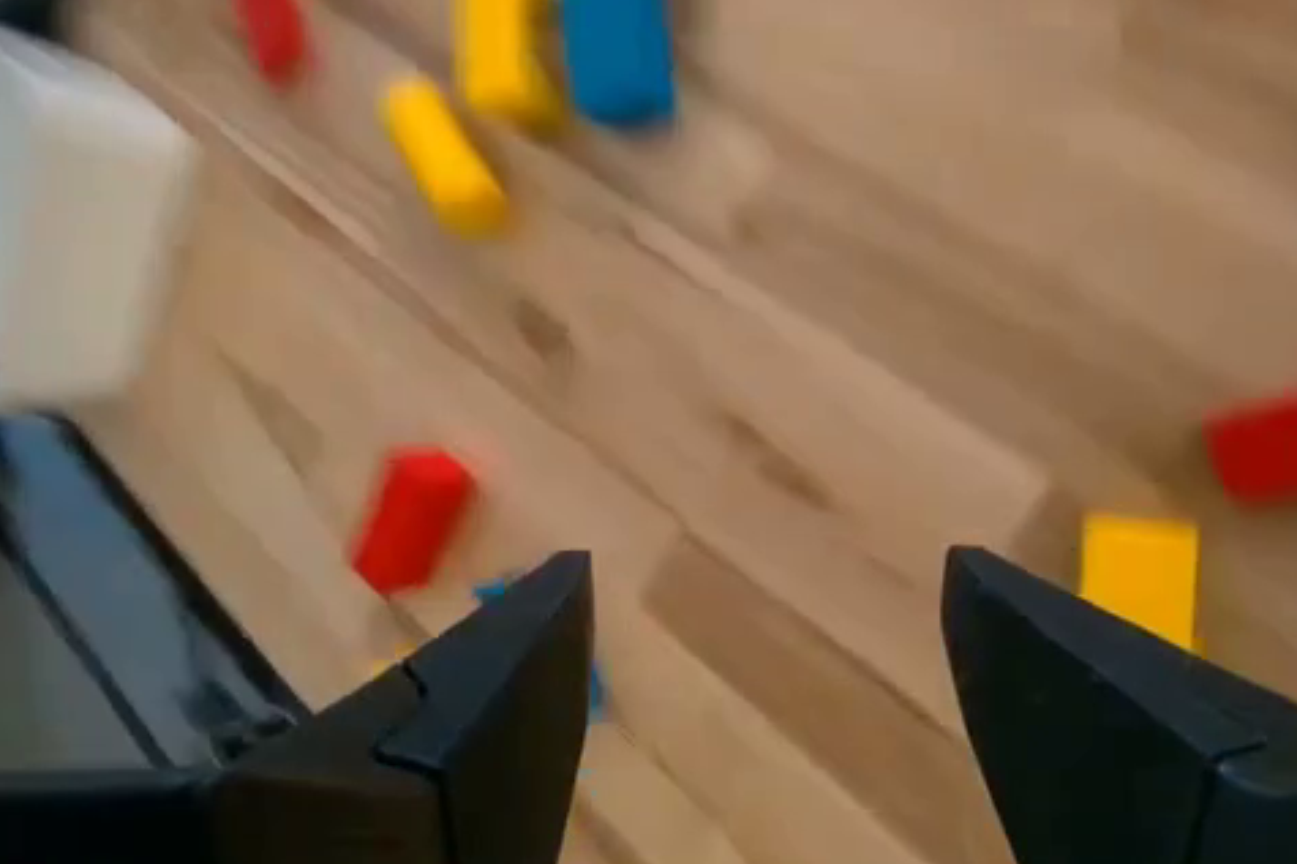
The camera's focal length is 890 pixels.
the red block at pixel (412,519) width, estimated (m): 0.040
the red block at pixel (412,519) end-to-end length (m): 0.069
farther item, the red block at pixel (412,519) vs the yellow block at pixel (1140,573): red block
